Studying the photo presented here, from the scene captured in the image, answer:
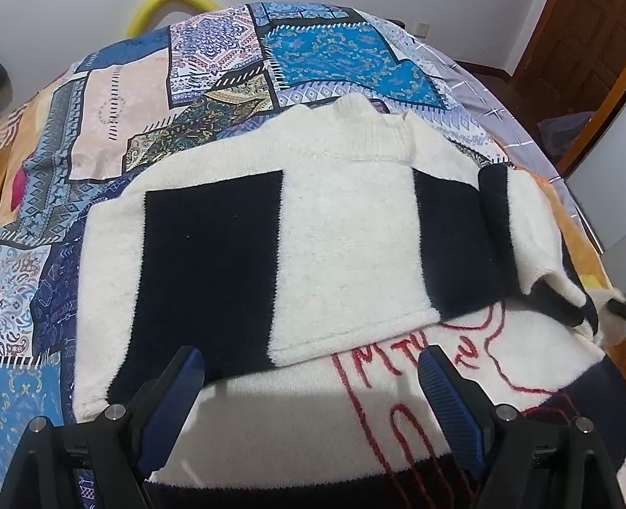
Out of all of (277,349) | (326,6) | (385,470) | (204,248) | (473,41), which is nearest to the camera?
(385,470)

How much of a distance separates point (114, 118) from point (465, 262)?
51.9 centimetres

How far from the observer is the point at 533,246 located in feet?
0.610

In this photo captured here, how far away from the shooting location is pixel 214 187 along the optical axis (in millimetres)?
208

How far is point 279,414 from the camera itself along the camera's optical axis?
0.132 metres

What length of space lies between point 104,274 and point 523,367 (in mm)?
283

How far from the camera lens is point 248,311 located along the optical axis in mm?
165

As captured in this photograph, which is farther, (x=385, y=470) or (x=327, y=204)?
(x=327, y=204)

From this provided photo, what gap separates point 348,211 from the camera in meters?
0.198

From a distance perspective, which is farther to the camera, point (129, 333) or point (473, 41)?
point (473, 41)

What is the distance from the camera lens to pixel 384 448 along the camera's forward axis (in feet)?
0.380

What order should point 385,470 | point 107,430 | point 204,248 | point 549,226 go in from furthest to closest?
point 549,226
point 204,248
point 385,470
point 107,430

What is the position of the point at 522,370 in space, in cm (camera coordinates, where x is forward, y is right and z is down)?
(14.7, 13.0, 7.0)

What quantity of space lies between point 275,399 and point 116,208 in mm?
179

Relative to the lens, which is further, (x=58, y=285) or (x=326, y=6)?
(x=326, y=6)

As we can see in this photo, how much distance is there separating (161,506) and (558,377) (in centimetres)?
24.0

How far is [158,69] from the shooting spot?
16.17 inches

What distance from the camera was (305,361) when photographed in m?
0.152

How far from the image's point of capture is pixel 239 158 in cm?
22.4

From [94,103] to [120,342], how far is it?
0.459 m

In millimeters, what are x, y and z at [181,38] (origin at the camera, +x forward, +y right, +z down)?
(436, -246, -414)

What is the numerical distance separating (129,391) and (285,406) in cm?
9.1

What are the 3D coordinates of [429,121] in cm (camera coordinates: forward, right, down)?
(36.9, 15.8, -18.2)
